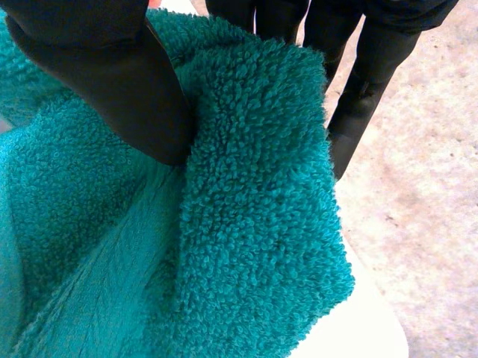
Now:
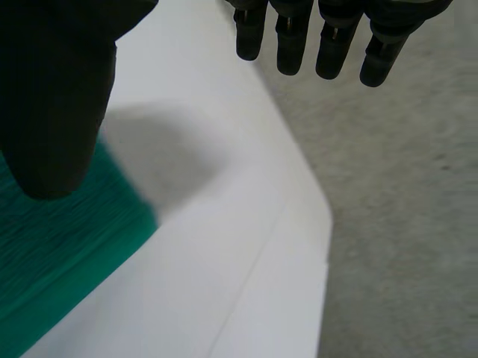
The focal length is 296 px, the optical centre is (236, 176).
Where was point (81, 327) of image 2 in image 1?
out of view
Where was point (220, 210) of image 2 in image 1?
out of view
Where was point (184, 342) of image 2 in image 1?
out of view
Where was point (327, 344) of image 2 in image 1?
out of view
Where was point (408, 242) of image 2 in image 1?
out of view
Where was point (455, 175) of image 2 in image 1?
out of view
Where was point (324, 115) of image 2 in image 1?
[389, 249]
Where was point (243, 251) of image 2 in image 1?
out of view
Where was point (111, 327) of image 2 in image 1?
out of view
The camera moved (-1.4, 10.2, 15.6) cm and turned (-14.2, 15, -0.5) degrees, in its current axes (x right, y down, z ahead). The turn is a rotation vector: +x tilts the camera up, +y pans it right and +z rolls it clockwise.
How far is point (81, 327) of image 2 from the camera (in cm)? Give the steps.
Same point in image 1: out of view, so can't triangulate
Depth by eye ≈ 14.2 cm
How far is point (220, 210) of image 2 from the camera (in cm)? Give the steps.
Same point in image 1: out of view, so can't triangulate
Depth by eye ≈ 26.6 cm
